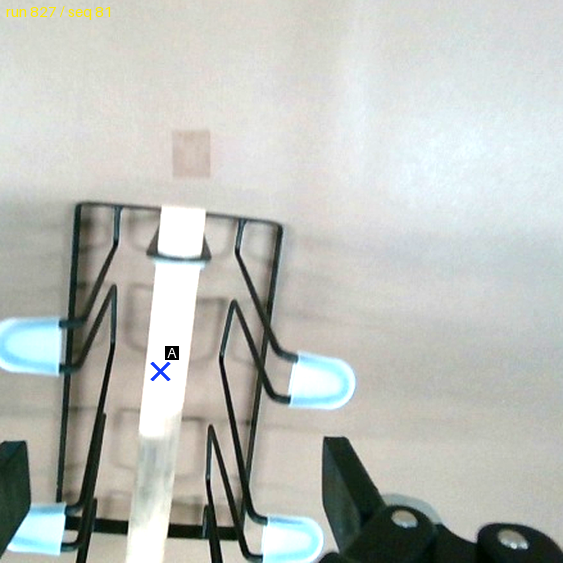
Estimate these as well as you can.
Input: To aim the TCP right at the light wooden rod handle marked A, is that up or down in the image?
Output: Up
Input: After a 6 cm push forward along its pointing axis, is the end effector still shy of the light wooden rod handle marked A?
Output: Nope
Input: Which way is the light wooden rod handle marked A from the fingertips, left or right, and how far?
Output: Left by 0.9 cm
